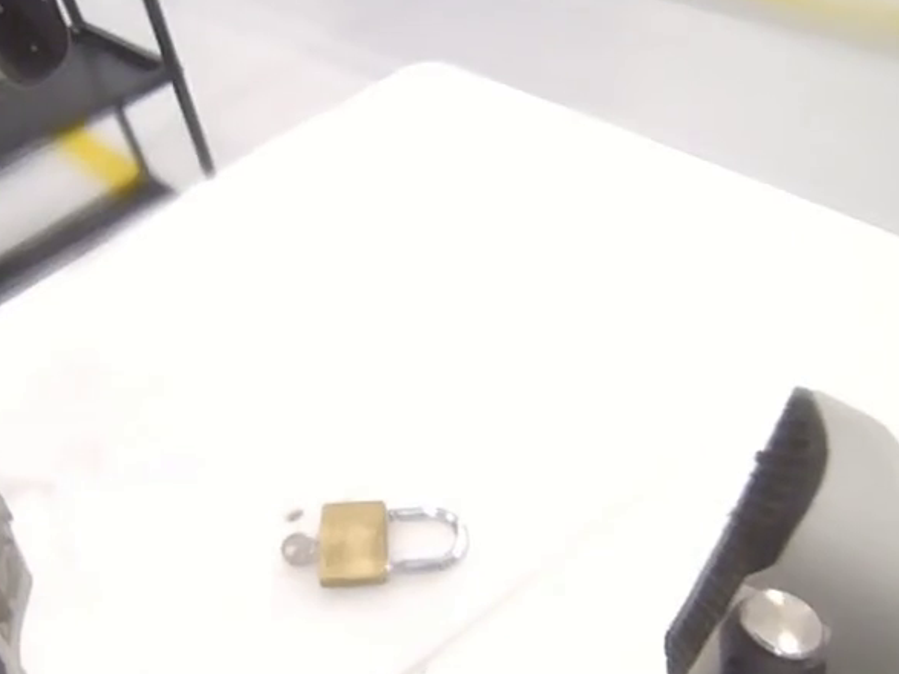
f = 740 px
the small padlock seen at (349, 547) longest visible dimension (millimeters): 97
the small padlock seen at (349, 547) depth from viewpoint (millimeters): 377
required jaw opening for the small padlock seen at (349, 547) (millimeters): 44
